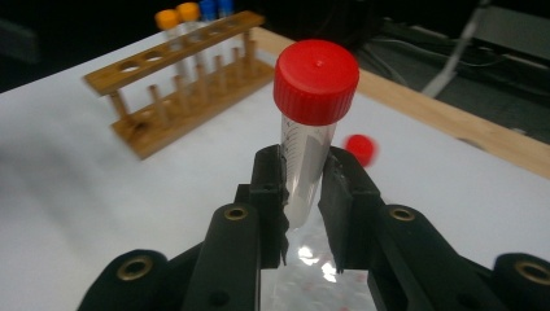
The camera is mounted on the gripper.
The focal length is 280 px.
[INFO] the red cap at (315, 68) width (real): 1.6 centimetres.
[INFO] lens-to-red cap at (315, 68) distance: 5.6 centimetres.
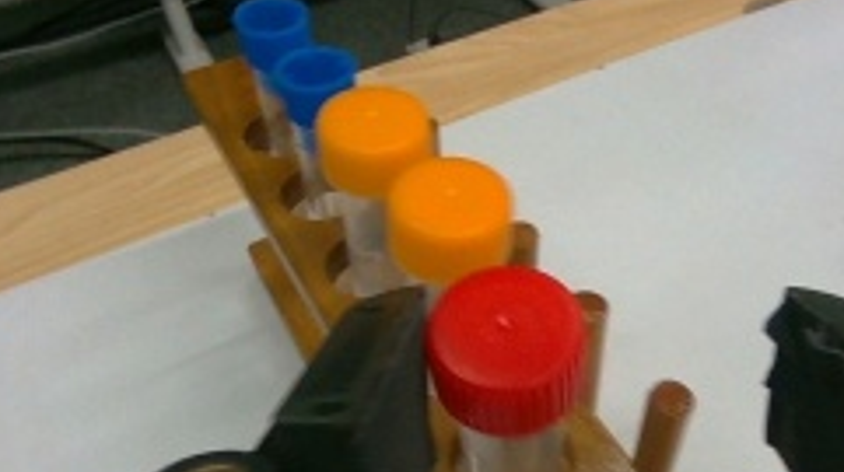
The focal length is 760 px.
[INFO] the orange cap at (376, 127) width (real): 2.0 centimetres.
[INFO] lens-to-orange cap at (376, 127) distance: 13.8 centimetres.
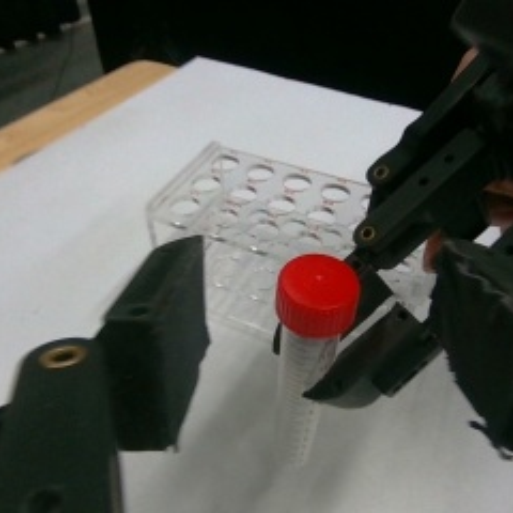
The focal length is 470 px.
[INFO] lens-to-red cap at (317, 300) distance: 11.3 centimetres.
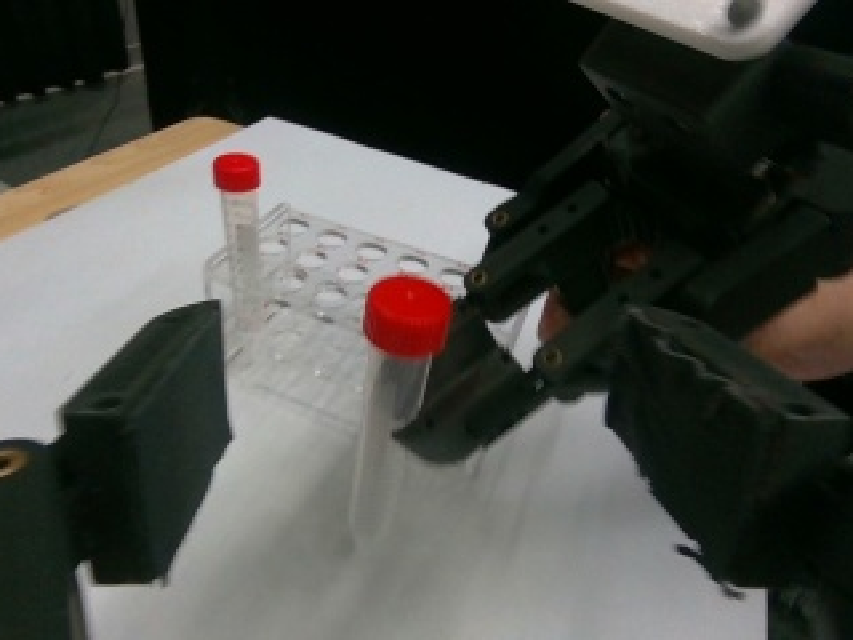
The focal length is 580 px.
[INFO] lens-to-red cap at (406, 300) distance: 14.1 centimetres.
